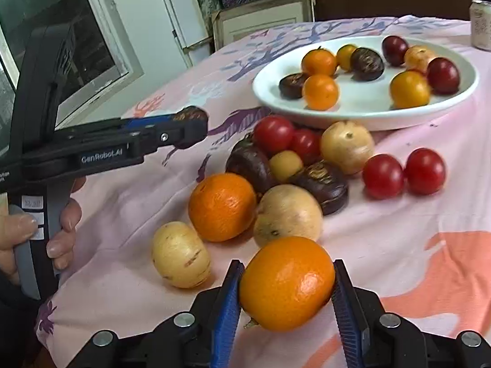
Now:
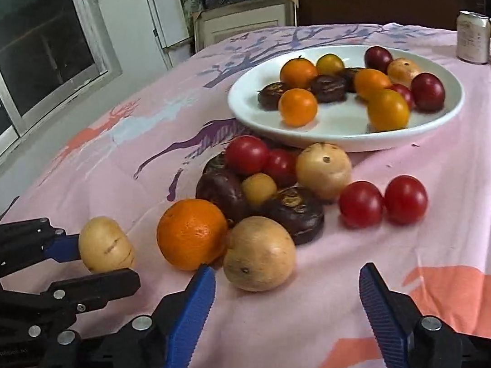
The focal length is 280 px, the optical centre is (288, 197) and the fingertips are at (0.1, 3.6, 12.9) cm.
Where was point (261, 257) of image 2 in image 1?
[290, 219]
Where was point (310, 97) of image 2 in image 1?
[332, 82]
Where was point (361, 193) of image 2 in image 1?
[383, 164]
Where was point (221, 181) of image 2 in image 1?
[250, 157]
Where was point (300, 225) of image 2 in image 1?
[326, 194]
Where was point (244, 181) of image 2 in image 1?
[272, 158]
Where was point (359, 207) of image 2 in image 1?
[381, 178]
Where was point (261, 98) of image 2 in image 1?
[285, 86]
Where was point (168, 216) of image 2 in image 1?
[199, 190]
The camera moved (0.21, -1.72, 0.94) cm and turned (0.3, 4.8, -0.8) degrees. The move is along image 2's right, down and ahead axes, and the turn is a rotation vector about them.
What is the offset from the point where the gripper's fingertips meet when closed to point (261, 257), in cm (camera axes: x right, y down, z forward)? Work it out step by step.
Match in image 1: (290, 219)
Lens distortion: small
Without the rotation = (290, 219) rotated by (-0.3, -4.8, 0.8) degrees = (266, 220)
Disparity in y = 220 - 257 = -37 px
Pixels from centre = 220 - 197 = 23 px
Depth = (focal length * move down - pixels from centre * move ahead) / disparity = (280 * (-1.72) - 23 * 0.94) / (-37) = (-481.6 - 21.62) / (-37) = -503.22 / (-37) = 13.6 cm
Right of the camera = (x - centre x) * depth / focal length = (261 - 288) * 13.6 / 280 = -1.3 cm
Down from the camera = (y - centre y) * depth / focal length = (257 - 197) * 13.6 / 280 = 2.9 cm
Offset = (right, down, depth) - fingertips = (-1.3, 2.9, 13.6) - (0.1, 3.6, 12.9) = (-1.4, -0.7, 0.7) cm
Between the fingers? maybe
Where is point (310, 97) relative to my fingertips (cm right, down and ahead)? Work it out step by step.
Match in image 1: (332, 82)
Lens distortion: too large to triangulate
Depth by eye: about 24.8 cm
Right of the camera: about 2.1 cm
Down from the camera: about -9.3 cm
Offset = (right, down, depth) - fingertips = (2.1, -9.3, 24.8) - (0.1, 3.6, 12.9) = (2.0, -12.9, 11.9) cm
Between the fingers? no
